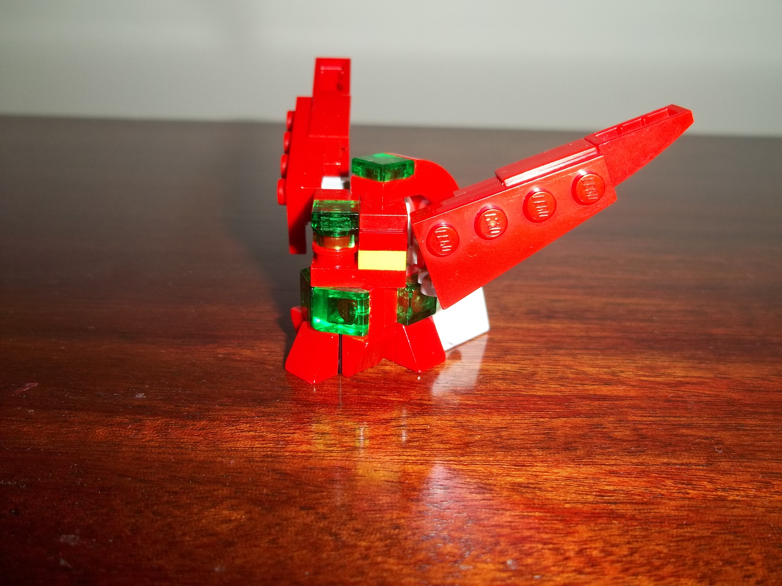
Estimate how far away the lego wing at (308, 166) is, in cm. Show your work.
Edges: (329, 57), (302, 254)
Actual span ≈ 4.1 cm
Apparent span = √((329 - 302)² + (254 - 57)²) = 199 px
Focal length ≈ 810 px
Depth = focal length · actual span / apparent span = 810 · 4.1 / 199 = 16.7 cm
